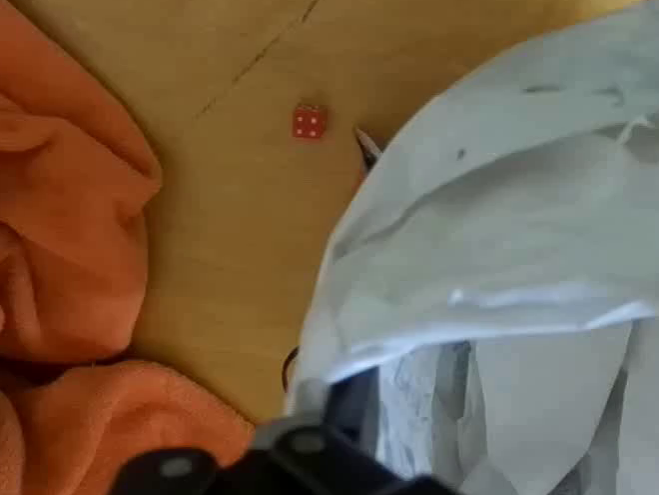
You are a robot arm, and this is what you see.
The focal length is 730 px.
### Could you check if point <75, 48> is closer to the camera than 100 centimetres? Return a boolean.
true

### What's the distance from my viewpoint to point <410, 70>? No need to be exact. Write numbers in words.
forty centimetres

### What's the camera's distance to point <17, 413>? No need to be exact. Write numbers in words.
forty-six centimetres

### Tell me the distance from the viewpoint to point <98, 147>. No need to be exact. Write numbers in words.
forty-two centimetres

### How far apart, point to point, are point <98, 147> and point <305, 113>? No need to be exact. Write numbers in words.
eleven centimetres

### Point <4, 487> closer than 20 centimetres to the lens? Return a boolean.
false

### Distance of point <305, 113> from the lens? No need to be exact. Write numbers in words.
forty-two centimetres

